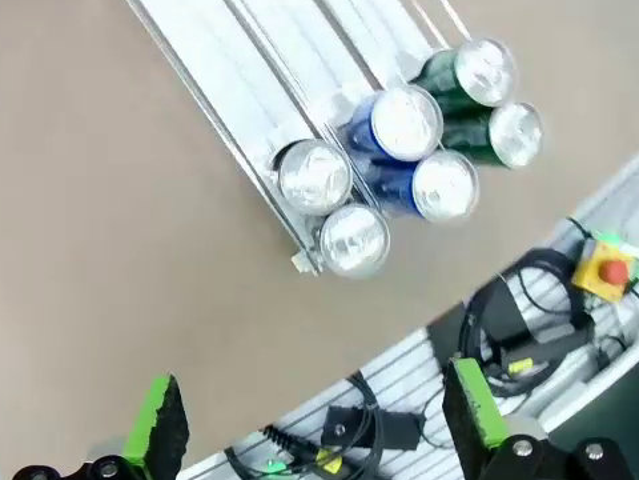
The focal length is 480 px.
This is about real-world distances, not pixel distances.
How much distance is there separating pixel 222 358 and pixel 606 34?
59.3cm

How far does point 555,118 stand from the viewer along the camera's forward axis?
19.37 inches

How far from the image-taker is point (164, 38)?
0.416 m

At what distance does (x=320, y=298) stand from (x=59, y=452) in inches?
14.24

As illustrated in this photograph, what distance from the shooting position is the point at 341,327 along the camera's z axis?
493 mm

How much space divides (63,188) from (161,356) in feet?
0.653

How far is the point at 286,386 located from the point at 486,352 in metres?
0.331

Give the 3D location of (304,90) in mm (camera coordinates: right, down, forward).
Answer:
(-13, -141, 439)

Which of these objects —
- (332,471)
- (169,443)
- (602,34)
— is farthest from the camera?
(332,471)

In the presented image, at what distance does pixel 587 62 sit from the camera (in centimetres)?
48.8

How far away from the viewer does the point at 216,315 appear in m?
0.471

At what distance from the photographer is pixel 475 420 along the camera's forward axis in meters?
0.108

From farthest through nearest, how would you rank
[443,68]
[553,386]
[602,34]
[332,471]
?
1. [553,386]
2. [332,471]
3. [602,34]
4. [443,68]

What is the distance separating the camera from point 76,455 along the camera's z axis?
476mm

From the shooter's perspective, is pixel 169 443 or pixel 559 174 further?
pixel 559 174

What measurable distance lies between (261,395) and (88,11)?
43.6cm

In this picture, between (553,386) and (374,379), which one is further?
(553,386)

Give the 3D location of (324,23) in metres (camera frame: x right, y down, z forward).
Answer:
(0.007, -0.208, 0.433)

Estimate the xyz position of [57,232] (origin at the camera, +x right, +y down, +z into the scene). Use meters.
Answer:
(-0.260, -0.008, 0.432)

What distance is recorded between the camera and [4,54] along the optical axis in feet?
1.283

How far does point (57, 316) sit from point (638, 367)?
0.849 m

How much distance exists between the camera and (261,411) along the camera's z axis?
49.7 centimetres

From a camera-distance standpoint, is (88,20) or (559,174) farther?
(559,174)
